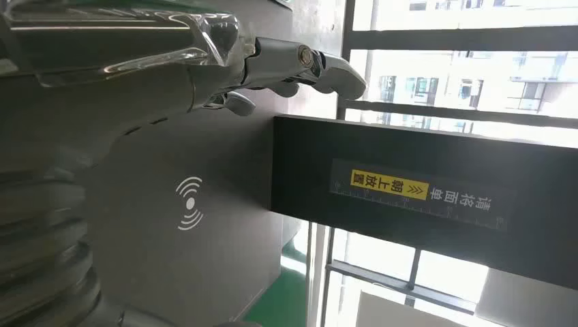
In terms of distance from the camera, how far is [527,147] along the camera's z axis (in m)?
0.298

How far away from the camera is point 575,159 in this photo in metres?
0.283

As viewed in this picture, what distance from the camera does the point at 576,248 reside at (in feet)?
0.978

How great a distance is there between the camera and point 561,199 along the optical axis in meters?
0.294
